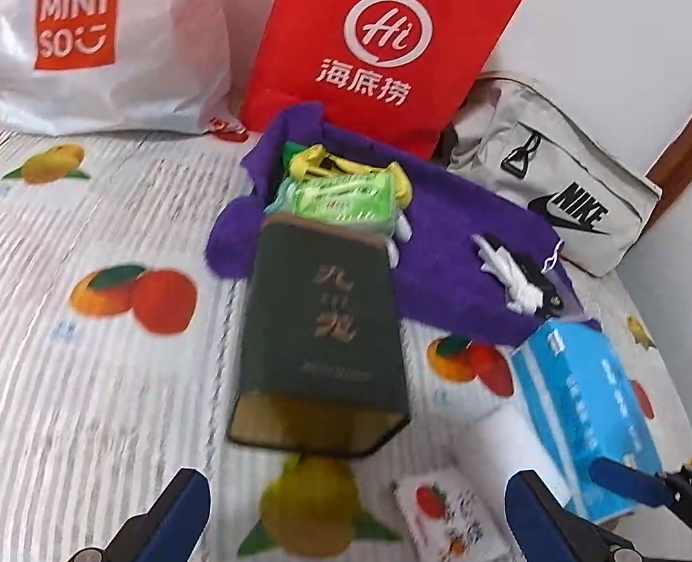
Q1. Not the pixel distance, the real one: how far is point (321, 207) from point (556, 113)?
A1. Approximately 34.8 cm.

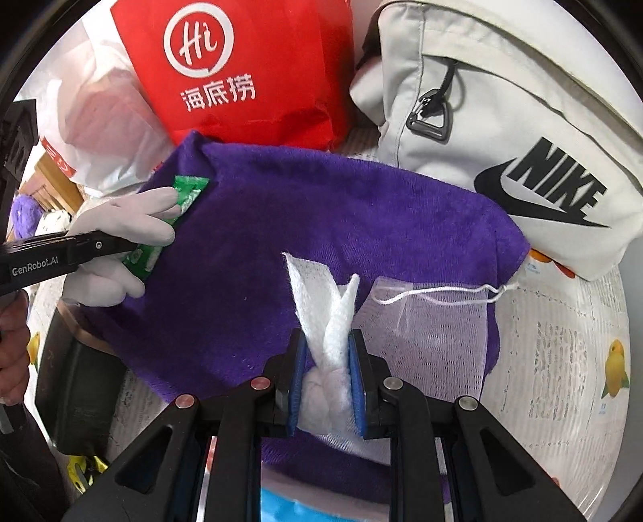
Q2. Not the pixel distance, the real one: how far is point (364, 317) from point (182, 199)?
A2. Approximately 21.6 cm.

